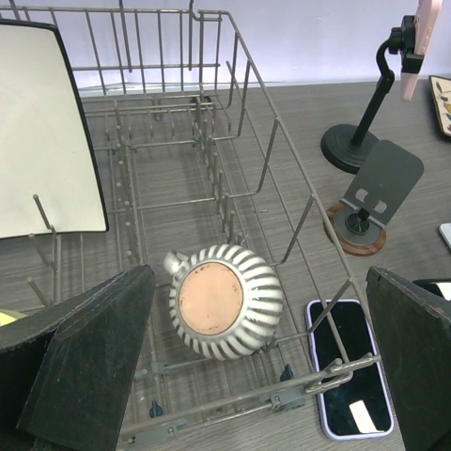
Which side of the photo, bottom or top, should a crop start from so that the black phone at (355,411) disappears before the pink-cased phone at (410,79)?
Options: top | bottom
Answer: bottom
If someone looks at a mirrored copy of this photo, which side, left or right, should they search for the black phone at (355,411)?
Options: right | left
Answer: left
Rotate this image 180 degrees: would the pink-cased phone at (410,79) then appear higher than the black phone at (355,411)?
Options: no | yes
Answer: no
